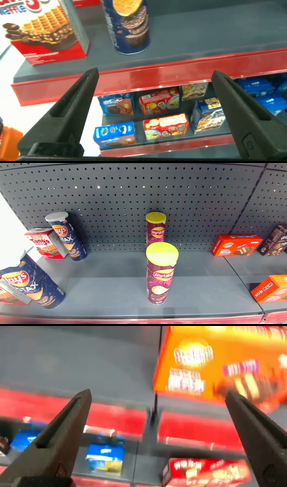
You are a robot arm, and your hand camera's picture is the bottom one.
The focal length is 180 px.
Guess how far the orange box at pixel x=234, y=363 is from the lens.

19.9 centimetres, roughly.

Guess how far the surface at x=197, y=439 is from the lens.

25.4 centimetres, roughly.

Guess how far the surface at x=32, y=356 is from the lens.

26.8 centimetres, roughly.

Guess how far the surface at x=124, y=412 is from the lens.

23.8 centimetres, roughly.

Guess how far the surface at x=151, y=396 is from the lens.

24.8 centimetres, roughly.

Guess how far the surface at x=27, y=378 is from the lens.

24.1 centimetres, roughly.

